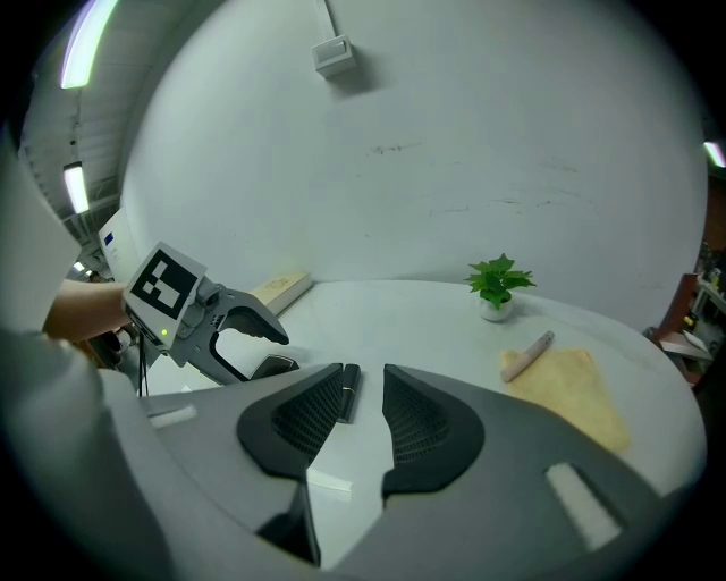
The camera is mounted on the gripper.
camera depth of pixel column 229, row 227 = 0.531 metres
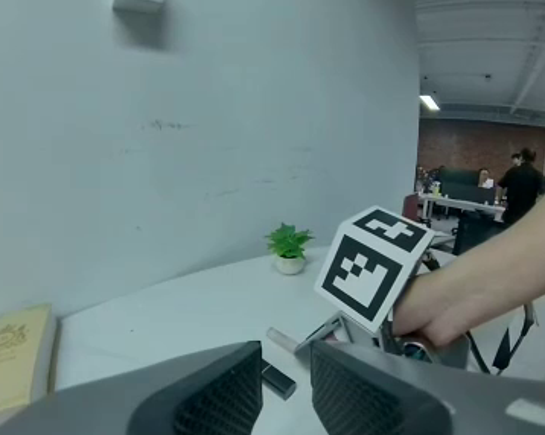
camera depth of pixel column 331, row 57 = 0.726 metres
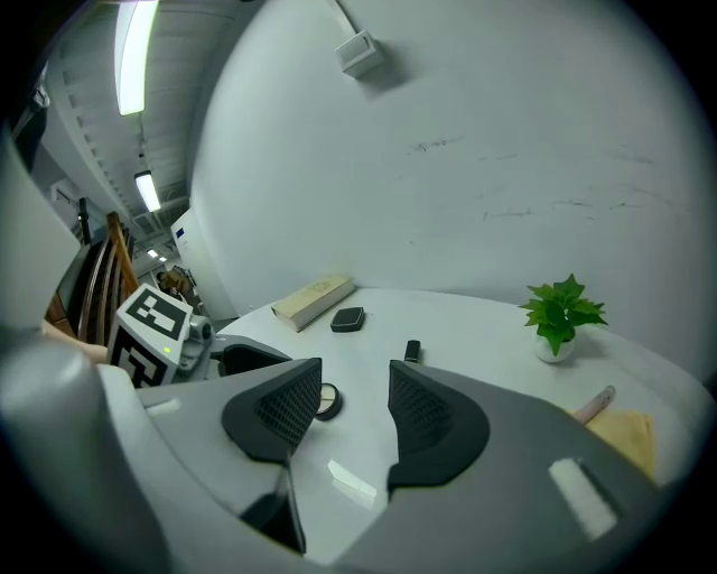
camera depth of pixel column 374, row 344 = 0.290 metres
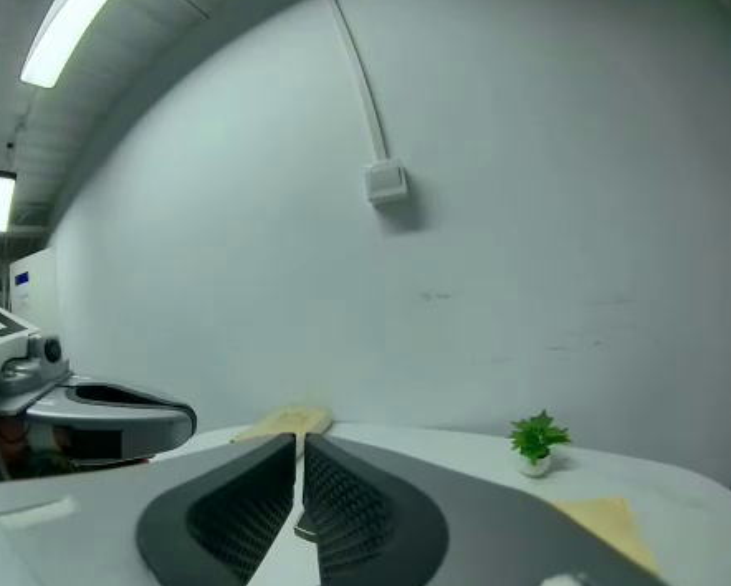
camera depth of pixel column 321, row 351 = 0.634 metres
